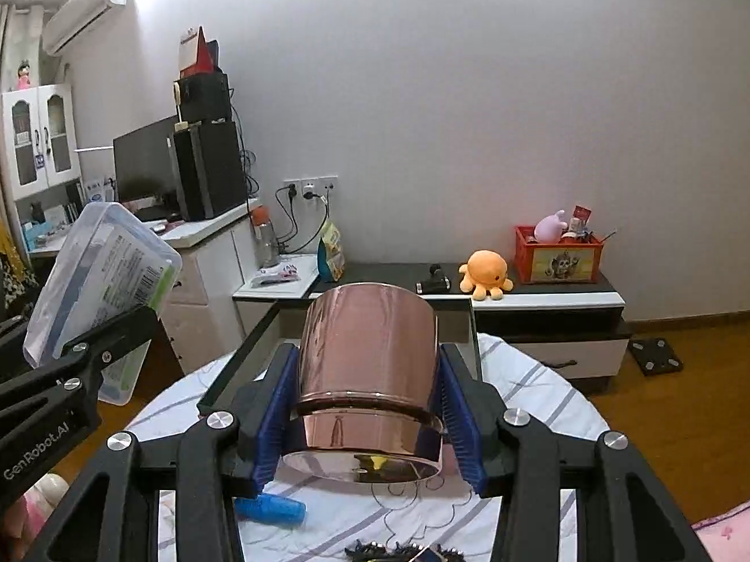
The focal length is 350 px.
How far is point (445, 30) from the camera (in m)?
1.103
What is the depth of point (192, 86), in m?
1.107
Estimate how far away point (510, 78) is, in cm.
112.4
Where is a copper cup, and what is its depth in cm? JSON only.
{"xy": [364, 421], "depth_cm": 8.5}
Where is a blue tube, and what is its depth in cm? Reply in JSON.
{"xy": [268, 508], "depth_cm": 23.7}
